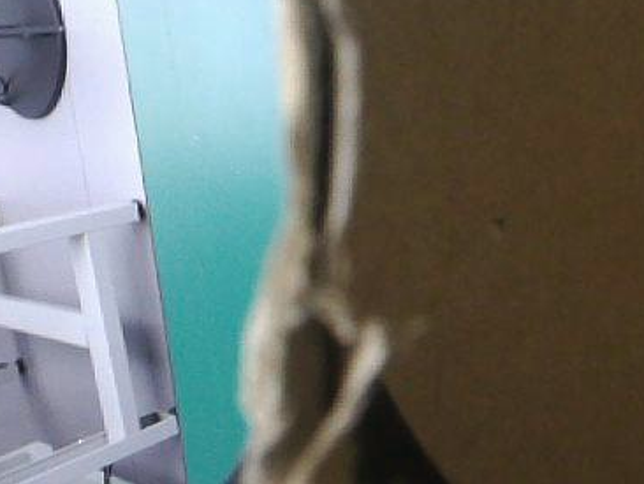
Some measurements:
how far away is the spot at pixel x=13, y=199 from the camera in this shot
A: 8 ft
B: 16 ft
A

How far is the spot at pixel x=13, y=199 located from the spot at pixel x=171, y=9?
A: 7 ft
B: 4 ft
A

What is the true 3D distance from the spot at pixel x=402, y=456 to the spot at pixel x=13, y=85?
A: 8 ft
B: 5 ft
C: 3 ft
A

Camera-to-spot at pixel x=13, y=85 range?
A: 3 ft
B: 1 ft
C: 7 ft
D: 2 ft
C

